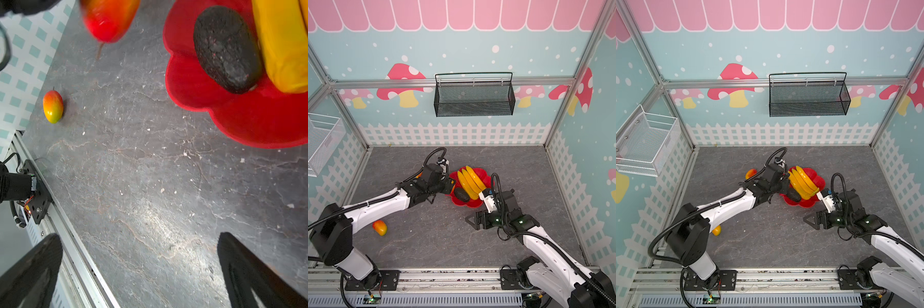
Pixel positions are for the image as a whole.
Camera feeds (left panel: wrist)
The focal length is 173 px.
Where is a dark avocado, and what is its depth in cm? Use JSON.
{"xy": [226, 49], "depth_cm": 16.8}
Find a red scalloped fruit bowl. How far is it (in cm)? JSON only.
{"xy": [257, 125], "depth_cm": 15.2}
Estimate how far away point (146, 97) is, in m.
0.286
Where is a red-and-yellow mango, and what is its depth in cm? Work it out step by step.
Position in the image: (110, 18)
Opposite edges: (83, 21), (132, 21)
Size in the image = 132 - 83 = 49 px
Actual size ≈ 4.1 cm
Depth = focal length · actual size / size in the image = 173 · 4.1 / 49 = 14.5 cm
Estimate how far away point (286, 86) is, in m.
0.143
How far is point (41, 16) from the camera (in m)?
0.581
